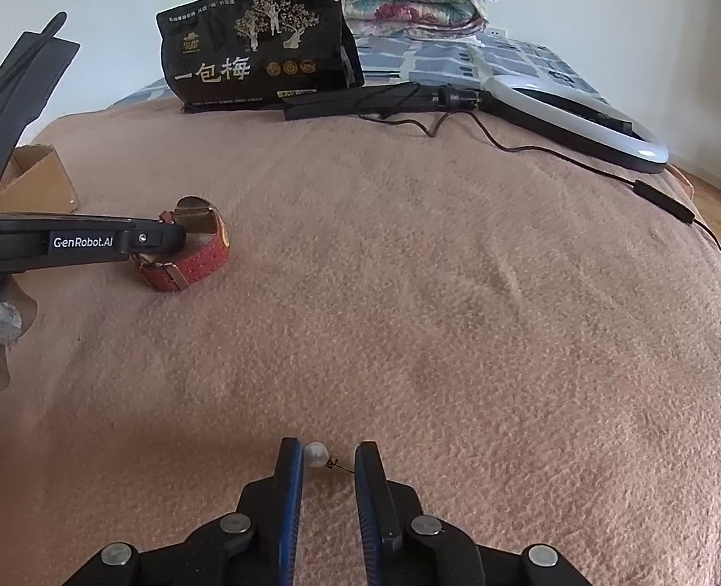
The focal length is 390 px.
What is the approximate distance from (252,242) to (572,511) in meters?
0.214

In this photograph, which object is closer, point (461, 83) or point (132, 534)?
point (132, 534)

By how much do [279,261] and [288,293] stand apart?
0.087ft

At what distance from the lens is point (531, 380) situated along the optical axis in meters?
0.156

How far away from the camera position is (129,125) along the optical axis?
433mm

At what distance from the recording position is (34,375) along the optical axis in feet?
0.512

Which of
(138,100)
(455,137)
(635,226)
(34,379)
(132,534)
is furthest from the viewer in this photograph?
(138,100)

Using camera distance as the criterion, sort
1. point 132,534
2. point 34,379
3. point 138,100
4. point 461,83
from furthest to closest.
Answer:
point 138,100 → point 461,83 → point 34,379 → point 132,534

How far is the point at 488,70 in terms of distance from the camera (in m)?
0.640

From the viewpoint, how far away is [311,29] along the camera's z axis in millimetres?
335

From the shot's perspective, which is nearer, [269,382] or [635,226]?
[269,382]

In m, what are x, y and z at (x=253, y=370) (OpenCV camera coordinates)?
(-0.046, 0.033, 0.161)

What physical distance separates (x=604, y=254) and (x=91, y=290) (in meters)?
0.330

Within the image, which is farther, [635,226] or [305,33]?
[305,33]

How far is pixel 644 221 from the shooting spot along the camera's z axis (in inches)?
10.14

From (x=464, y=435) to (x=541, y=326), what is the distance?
0.239ft

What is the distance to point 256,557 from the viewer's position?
61mm

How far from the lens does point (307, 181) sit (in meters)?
0.274

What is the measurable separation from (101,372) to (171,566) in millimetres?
139

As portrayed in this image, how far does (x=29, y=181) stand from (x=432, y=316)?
32.6cm

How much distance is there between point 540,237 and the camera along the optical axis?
228mm

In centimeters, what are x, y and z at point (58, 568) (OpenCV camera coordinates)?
(-12.2, 10.8, 9.0)

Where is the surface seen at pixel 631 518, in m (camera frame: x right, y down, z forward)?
(0.115, 0.085, 0.109)
